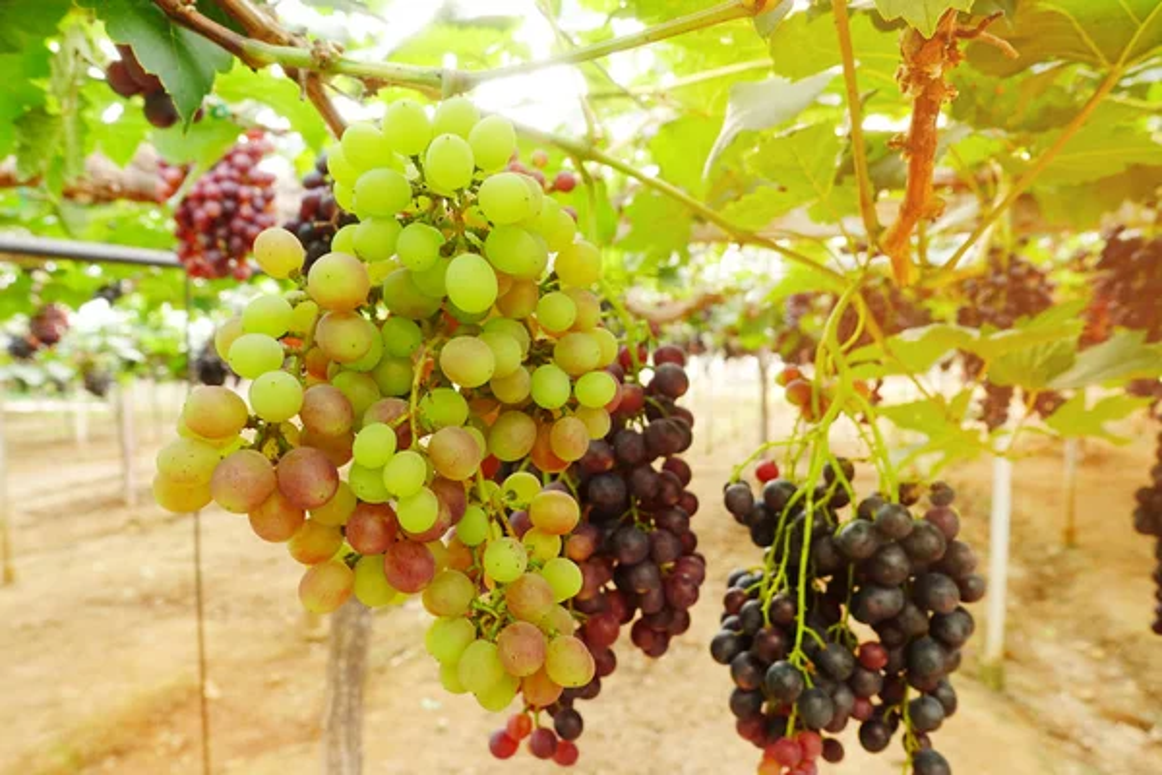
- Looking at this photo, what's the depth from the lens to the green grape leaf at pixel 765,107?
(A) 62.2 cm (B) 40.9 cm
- A
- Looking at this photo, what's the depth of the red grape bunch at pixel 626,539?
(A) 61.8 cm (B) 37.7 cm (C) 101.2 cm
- A
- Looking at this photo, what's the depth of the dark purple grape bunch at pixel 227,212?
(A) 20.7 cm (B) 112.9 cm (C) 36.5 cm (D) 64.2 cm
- B
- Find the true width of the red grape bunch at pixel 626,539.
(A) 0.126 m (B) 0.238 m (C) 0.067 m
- A
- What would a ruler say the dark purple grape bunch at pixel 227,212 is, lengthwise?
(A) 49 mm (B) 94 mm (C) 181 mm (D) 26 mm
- C
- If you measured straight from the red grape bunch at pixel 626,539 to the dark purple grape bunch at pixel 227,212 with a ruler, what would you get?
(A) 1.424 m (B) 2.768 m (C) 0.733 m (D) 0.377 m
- C
